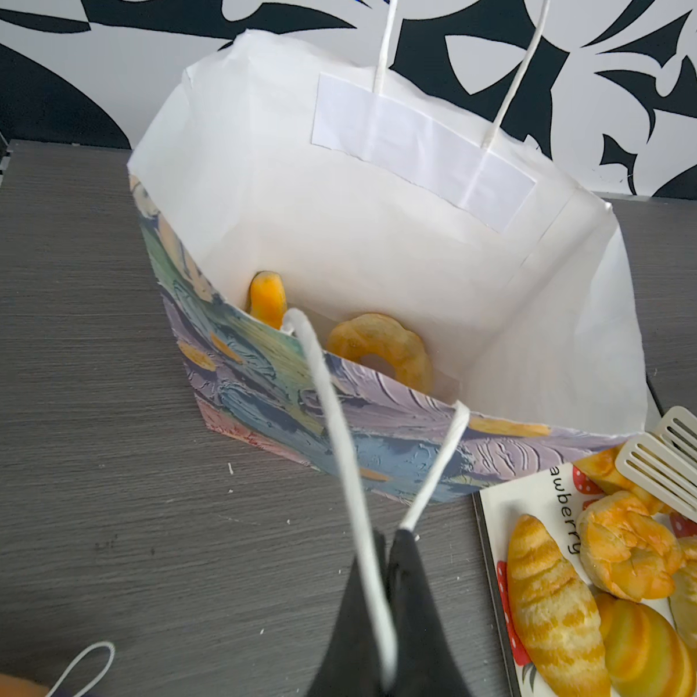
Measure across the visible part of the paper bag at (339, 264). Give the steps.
Physical span ~ 19.7 cm
Opposite edges: (132, 186), (645, 381)
Span in pixels = sqrt((645 - 132)**2 + (381 - 186)**2) = 549 px
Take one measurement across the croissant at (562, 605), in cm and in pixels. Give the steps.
Physical span ~ 6.6 cm
Opposite edges: (511, 616), (593, 600)
Span in pixels = sqrt((593 - 511)**2 + (616 - 600)**2) = 84 px
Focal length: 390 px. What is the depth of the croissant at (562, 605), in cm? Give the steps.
Depth = focal length * physical span / span in pixels = 390 * 6.6 / 84 = 30.6 cm
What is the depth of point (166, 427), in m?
0.35
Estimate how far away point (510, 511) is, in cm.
38.3
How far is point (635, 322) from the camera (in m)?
0.17
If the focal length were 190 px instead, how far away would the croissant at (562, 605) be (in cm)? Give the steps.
Depth = focal length * physical span / span in pixels = 190 * 6.6 / 84 = 14.9 cm
